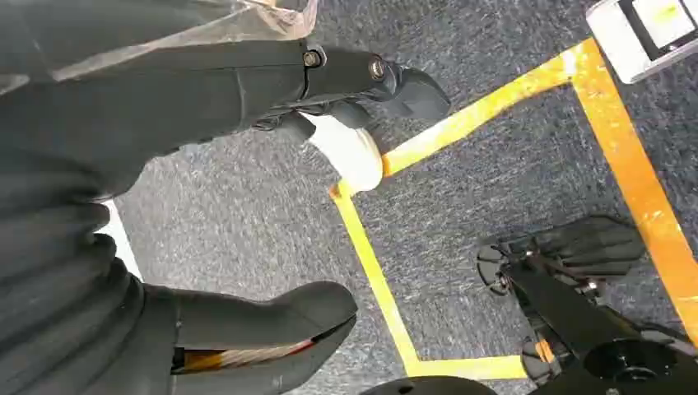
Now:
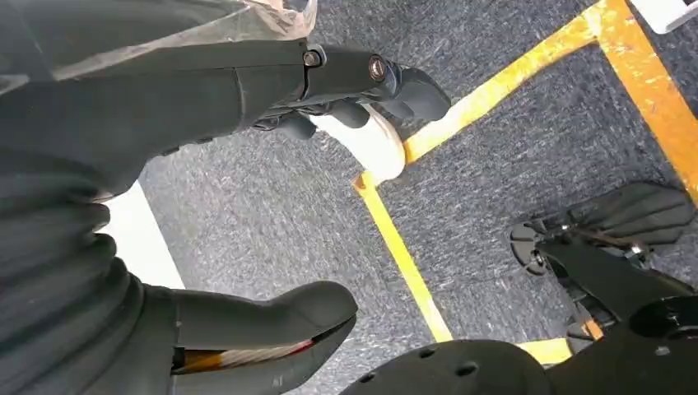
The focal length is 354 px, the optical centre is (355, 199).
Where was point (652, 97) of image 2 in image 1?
[615, 140]
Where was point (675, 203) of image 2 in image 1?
[627, 239]
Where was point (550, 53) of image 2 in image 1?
[528, 87]
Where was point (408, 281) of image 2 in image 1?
[375, 290]
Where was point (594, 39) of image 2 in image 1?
[569, 80]
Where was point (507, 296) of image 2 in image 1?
[469, 312]
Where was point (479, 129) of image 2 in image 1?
[456, 151]
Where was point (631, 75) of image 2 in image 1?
[599, 117]
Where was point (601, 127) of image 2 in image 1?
[568, 162]
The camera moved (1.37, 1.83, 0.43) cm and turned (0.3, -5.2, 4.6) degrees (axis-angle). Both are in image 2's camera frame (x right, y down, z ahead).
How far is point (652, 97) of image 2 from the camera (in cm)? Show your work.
Match in image 1: (615, 140)
Lens distortion: small
Corrected for the turn = (615, 140) rotated by (-0.3, 5.2, -4.6) degrees = (662, 114)
Disparity in y = 114 - 97 = 17 px
Pixels from centre = 114 - 199 = -85 px
Depth = (focal length × move down - pixels from centre × move ahead) / disparity = (354 × 1.83 - (-85) × 0.43) / 17 = (647.82 - (-36.55)) / 17 = 684.37 / 17 = 40.3 cm
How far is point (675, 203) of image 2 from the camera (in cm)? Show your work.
Match in image 1: (627, 239)
Lens distortion: small
Corrected for the turn = (627, 239) rotated by (-0.3, 5.2, -4.6) degrees = (685, 219)
Disparity in y = 219 - 203 = 16 px
Pixels from centre = 219 - 199 = 20 px
Depth = (focal length × move down - pixels from centre × move ahead) / disparity = (354 × 1.83 - 20 × 0.43) / 16 = (647.82 - 8.6) / 16 = 639.22 / 16 = 40.0 cm
